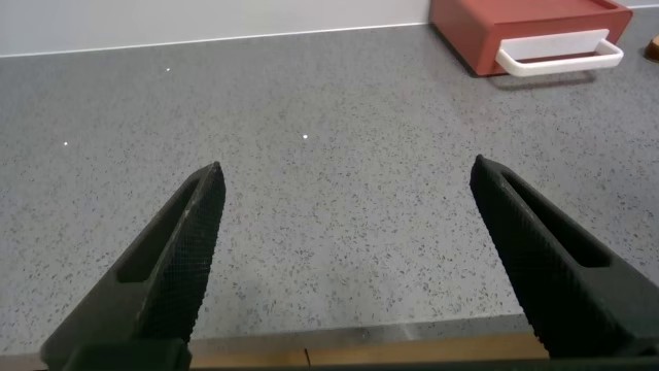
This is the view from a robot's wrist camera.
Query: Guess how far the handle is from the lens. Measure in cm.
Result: 45.7 cm.
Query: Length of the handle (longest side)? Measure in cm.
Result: 15.9 cm.
